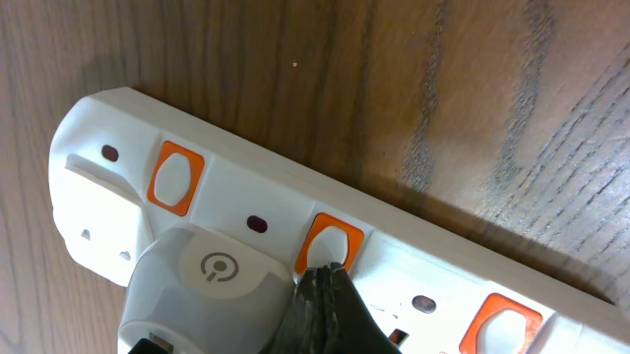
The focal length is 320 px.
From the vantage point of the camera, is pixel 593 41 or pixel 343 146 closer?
pixel 593 41

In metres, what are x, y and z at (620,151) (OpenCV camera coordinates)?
(0.080, -0.006, 0.082)

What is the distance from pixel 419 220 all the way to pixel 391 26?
0.060 m

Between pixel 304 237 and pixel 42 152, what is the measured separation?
0.461 ft

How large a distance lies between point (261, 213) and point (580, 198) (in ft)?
0.302

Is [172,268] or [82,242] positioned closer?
[172,268]

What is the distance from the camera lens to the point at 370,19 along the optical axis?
3.37 inches

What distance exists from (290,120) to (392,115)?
0.107 feet

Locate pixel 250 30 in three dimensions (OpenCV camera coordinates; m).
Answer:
(-0.019, -0.044, 0.096)

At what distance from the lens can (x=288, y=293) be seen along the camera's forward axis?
0.085m

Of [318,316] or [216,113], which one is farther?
[216,113]

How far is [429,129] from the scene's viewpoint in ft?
0.306

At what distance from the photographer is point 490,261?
97mm

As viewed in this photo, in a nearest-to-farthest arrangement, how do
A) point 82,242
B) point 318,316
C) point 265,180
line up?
point 318,316
point 265,180
point 82,242

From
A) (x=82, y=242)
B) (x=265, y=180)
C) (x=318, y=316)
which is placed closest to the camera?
(x=318, y=316)

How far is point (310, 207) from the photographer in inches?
3.76

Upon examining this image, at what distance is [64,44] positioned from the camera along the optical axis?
12.0 centimetres

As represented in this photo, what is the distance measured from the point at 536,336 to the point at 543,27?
0.270ft

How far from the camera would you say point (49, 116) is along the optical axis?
0.456ft

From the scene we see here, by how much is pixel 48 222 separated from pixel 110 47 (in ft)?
0.394

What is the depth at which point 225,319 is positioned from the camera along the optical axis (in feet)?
0.248

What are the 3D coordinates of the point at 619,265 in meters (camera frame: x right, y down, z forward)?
(0.092, 0.027, 0.094)

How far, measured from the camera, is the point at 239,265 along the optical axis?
3.31 inches
